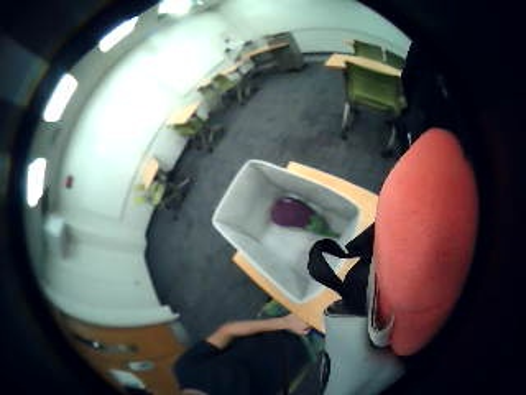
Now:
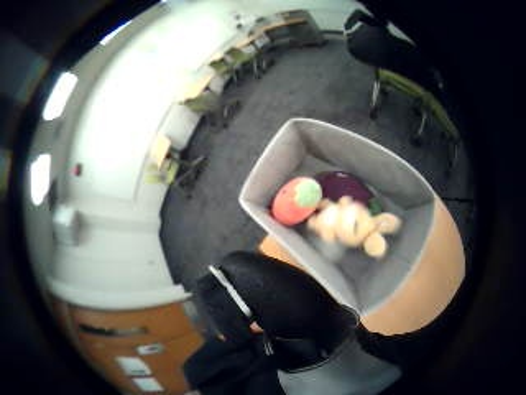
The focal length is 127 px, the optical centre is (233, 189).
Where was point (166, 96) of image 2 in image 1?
[157, 120]
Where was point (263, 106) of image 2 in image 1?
[244, 133]
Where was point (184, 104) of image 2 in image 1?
[173, 128]
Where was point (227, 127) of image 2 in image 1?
[212, 152]
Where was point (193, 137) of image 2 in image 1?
[180, 160]
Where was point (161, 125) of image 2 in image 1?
[151, 147]
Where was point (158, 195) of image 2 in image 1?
[144, 215]
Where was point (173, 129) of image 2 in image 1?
[161, 151]
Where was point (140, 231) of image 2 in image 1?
[126, 250]
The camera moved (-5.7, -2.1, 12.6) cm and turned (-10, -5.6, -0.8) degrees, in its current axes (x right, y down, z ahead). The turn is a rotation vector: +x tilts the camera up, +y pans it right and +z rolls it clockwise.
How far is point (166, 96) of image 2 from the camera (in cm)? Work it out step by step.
In image 1: (157, 120)
Lens distortion: too large to triangulate
Estimated depth ~ 195.1 cm
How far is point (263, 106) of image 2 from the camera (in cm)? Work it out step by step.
In image 1: (244, 133)
Lens distortion: too large to triangulate
Estimated depth ~ 159.7 cm
